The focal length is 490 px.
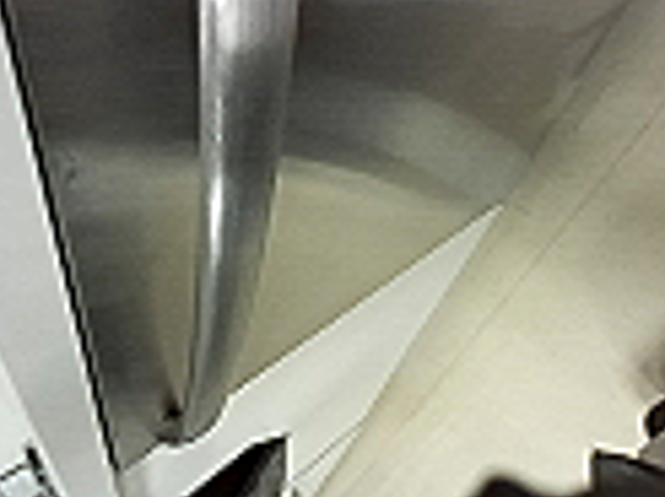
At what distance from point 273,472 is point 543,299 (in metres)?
1.000

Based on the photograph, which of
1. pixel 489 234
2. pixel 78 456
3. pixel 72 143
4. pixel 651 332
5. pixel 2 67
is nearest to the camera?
pixel 2 67

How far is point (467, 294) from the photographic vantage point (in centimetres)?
115.4

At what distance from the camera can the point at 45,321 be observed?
0.818 ft

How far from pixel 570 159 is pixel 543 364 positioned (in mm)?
476

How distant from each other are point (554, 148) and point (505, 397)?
0.648 metres

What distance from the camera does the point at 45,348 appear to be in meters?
0.262

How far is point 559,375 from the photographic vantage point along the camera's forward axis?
104.0cm

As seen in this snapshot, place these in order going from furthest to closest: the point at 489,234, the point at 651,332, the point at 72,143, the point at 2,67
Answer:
the point at 489,234 > the point at 651,332 > the point at 72,143 > the point at 2,67

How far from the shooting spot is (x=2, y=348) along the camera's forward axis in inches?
9.36

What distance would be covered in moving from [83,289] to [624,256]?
2.852 ft

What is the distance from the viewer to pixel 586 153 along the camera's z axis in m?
0.820

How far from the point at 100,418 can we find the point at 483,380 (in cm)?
105.9

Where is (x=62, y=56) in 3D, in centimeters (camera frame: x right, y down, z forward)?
(-9.3, -6.7, 17.5)

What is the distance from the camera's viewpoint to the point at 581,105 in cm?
79.8

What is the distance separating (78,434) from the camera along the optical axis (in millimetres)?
339

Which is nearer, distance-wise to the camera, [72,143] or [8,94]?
[8,94]

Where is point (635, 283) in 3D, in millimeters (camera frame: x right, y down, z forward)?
(541, 63, 840)

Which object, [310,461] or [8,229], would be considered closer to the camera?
[8,229]

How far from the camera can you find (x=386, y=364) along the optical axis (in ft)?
3.892

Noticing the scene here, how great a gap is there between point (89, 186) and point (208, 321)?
85 mm

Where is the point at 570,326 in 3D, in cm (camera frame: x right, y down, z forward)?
(48.8, 16.1, 97.1)
